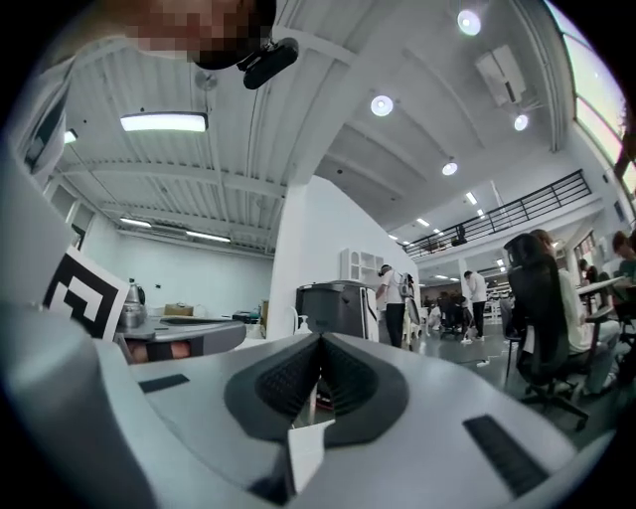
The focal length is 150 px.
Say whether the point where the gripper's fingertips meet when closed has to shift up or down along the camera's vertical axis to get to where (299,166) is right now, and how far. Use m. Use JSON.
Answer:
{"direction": "up", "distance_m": 1.118}

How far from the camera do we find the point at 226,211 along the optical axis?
8.296 ft

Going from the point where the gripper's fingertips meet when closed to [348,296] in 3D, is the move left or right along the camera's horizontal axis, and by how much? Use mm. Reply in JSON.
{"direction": "right", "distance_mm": 221}

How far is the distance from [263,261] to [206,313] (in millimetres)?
2390

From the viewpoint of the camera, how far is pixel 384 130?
3.815m

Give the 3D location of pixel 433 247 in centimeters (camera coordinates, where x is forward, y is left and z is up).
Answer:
(563.6, -483.8, 48.3)

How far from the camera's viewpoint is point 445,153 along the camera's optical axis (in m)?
4.010

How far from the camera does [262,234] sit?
3.570 meters

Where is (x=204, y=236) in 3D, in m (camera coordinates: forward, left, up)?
(3.025, 2.820, 0.526)

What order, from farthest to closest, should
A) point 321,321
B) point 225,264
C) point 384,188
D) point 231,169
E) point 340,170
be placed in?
point 384,188 → point 340,170 → point 225,264 → point 231,169 → point 321,321

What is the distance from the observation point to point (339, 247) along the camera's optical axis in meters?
2.967

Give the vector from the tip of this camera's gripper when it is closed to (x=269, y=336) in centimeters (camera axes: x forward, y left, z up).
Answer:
(120.2, 49.9, -70.4)

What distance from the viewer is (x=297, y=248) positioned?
1.615m

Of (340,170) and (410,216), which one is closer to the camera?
(340,170)

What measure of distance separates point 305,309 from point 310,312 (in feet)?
0.305

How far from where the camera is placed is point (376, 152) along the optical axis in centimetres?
464.8

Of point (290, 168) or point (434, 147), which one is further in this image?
point (434, 147)

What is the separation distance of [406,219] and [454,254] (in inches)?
109.02

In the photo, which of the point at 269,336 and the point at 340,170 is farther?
the point at 340,170

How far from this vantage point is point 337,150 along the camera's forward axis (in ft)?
15.294

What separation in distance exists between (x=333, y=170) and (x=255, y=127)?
486.1 centimetres

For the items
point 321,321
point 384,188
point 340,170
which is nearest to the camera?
point 321,321

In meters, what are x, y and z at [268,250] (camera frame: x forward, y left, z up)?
(4.281, 1.580, 0.238)

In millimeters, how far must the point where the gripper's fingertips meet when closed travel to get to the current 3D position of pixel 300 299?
1444

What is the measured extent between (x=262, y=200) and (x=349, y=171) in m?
4.410

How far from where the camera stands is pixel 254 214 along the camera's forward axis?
297.1cm

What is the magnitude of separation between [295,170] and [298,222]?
2.227 ft
